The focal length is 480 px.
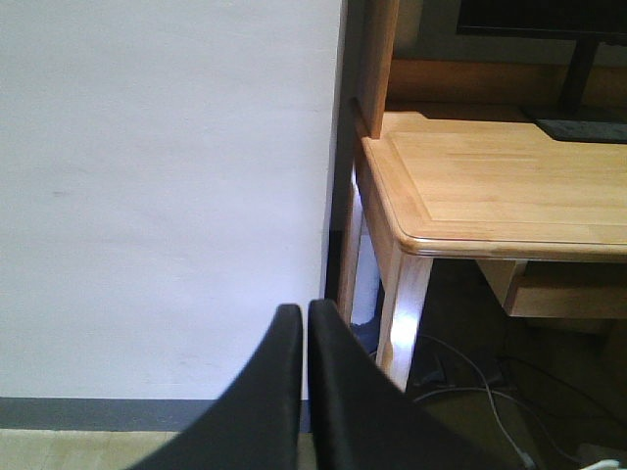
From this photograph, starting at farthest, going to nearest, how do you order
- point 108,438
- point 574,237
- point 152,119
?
1. point 108,438
2. point 152,119
3. point 574,237

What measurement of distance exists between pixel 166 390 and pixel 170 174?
20.61 inches

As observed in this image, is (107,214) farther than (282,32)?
Yes

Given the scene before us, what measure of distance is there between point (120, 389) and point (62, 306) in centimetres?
24.2

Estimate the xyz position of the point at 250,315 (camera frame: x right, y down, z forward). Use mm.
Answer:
(-105, 200, 962)

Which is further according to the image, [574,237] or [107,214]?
[107,214]

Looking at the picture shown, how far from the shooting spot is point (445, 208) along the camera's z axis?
59.5 cm

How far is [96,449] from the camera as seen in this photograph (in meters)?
1.06

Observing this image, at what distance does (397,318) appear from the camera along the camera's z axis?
0.62 metres

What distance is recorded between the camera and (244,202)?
2.734 ft

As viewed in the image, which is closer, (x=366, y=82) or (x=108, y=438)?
(x=366, y=82)

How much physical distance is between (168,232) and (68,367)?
16.29 inches

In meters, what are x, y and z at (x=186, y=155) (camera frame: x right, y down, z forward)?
(-0.188, -0.096, 0.787)

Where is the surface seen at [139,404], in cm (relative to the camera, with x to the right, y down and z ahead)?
(-36.0, 41.9, 107.9)

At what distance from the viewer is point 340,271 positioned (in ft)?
3.90

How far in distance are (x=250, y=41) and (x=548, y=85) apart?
62.0 cm

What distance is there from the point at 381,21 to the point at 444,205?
1.015ft

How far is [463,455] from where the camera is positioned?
6.0 centimetres

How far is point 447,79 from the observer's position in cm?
96.1

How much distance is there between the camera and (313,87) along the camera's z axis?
2.407 feet

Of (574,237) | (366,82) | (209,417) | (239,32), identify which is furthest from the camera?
(366,82)

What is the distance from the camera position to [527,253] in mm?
539

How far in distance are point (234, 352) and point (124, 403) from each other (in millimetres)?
287
